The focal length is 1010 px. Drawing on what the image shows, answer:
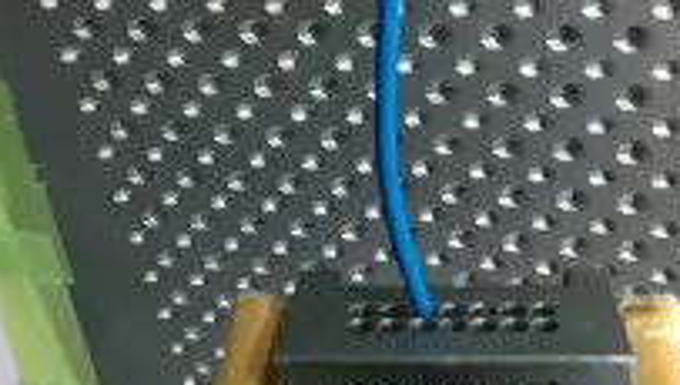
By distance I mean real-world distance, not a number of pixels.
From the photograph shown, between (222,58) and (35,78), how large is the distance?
2.93 inches

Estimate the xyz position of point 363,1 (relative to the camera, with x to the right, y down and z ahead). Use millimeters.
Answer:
(7, -58, 309)

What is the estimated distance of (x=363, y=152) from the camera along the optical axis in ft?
1.127

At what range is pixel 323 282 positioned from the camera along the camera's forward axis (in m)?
0.129

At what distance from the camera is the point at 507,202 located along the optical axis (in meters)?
0.338

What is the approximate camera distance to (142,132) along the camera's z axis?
36.9 centimetres

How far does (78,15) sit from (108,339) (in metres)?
0.159

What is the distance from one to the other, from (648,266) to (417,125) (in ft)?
0.303

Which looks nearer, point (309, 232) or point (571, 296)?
point (571, 296)

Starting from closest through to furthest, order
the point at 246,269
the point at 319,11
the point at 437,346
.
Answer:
the point at 437,346 → the point at 319,11 → the point at 246,269

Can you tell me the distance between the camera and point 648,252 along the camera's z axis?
332 mm

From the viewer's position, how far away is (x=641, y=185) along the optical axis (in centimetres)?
31.7

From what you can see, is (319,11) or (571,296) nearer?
(571,296)

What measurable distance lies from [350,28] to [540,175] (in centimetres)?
7.9

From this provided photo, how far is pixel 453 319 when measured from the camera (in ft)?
0.393

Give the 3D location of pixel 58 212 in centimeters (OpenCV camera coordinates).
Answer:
(-10.9, 0.8, 40.8)

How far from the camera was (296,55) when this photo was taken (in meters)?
0.334

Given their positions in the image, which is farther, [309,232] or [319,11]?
[309,232]

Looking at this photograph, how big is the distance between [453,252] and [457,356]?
24.7 centimetres

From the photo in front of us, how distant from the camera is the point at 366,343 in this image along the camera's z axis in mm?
117

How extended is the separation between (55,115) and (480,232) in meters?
0.159

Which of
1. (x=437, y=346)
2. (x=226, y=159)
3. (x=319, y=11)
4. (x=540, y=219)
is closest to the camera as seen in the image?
(x=437, y=346)

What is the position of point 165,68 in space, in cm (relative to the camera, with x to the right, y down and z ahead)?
(-5.8, -4.2, 34.8)
